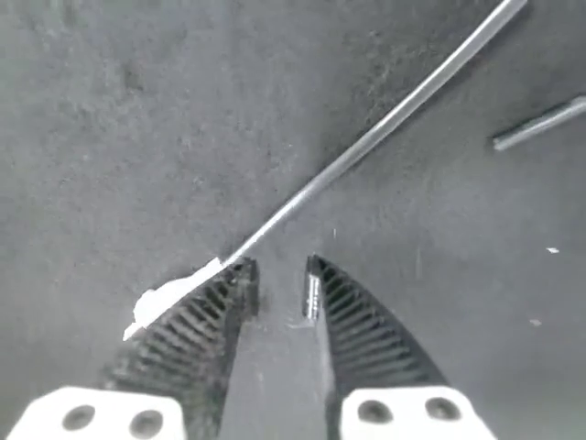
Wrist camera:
Q: how far away is point (406, 173) from the camera in this shot
Round it. Tell me briefly.
A: Somewhere near 6 inches.
Q: Is point (525, 375) nearer the camera than point (194, 239), or is it the reverse? Tell me briefly.
A: Should be point (194, 239).
Q: Checking: how far is point (458, 116) from my camera right now? Round it. Tell me briefly.
A: Roughly 5 inches.
Q: Point (413, 64) or point (448, 208): which one is farther away from the camera? Answer in a sentence.
A: Point (448, 208) lies farther out.
Q: What distance is point (447, 152) from the camera at? Round it. Answer in a sentence.
A: Point (447, 152) sits about 6 inches away.
Q: If you measured straight from point (413, 64) to point (448, 208) with a ruler, what would you get? Round it. Answer in a sentence.
A: It's about 2 inches.
